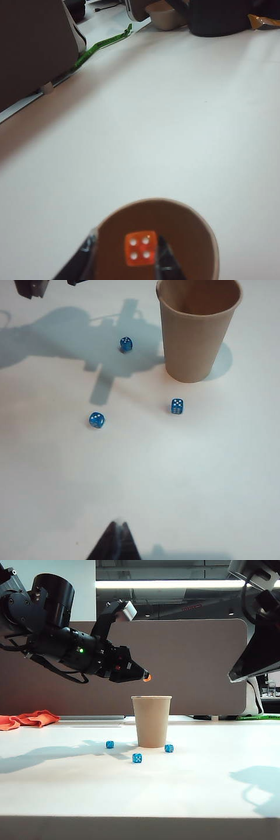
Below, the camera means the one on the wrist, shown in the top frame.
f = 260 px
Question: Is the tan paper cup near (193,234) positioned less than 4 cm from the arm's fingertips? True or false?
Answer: false

